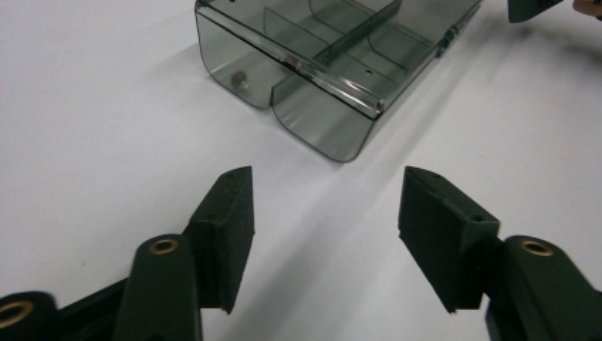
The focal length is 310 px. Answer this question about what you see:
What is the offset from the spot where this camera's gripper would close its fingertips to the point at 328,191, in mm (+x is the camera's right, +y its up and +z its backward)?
(6, -4, -63)

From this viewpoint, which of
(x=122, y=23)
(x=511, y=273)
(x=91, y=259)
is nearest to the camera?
(x=511, y=273)

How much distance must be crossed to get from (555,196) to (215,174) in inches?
8.68

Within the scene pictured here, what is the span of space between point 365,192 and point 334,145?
0.03 metres

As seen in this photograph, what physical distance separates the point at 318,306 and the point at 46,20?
263 millimetres

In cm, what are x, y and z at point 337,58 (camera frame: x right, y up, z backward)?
(2.7, 8.5, -23.5)

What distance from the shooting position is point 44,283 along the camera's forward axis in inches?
5.01

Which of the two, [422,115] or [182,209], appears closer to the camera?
[182,209]

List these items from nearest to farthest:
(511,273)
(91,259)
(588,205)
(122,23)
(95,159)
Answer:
(511,273), (91,259), (95,159), (588,205), (122,23)

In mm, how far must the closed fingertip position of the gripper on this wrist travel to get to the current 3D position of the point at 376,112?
58

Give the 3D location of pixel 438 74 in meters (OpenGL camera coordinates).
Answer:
(0.115, 0.081, -0.259)

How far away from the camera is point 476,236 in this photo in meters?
0.07

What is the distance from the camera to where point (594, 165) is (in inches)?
8.96

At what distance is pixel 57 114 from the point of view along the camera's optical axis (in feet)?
0.57

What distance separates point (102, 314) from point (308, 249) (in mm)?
105

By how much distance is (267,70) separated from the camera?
171 millimetres

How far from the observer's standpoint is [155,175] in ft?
0.54

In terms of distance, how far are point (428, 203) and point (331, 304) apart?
0.268ft

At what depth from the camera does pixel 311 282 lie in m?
0.15

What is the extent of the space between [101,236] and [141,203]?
0.87 inches

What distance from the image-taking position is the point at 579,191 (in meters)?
0.21

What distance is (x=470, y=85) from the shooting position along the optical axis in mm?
257

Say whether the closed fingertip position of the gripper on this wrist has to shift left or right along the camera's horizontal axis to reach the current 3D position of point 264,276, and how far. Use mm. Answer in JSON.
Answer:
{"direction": "left", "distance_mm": 27}

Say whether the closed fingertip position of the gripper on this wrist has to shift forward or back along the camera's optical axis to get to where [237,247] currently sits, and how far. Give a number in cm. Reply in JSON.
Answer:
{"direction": "back", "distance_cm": 3.2}

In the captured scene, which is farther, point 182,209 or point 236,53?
point 236,53

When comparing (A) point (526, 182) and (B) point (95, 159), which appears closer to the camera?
(B) point (95, 159)

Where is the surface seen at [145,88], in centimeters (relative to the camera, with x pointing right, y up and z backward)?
(-10.0, 5.2, -19.6)
